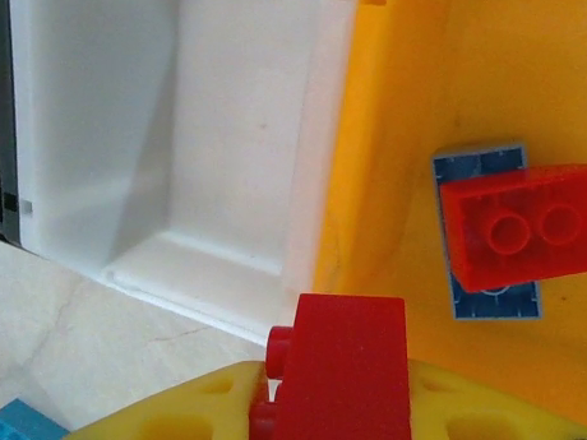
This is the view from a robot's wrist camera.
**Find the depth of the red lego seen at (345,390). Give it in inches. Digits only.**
3

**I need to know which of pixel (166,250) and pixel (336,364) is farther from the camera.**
pixel (166,250)

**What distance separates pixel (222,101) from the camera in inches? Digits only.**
9

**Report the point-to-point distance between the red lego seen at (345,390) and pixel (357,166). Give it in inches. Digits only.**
3

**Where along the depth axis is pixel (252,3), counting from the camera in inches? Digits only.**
8

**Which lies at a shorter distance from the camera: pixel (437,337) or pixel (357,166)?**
pixel (357,166)

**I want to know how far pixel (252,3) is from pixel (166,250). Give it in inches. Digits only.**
5

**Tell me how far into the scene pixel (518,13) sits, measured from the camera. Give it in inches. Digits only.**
7

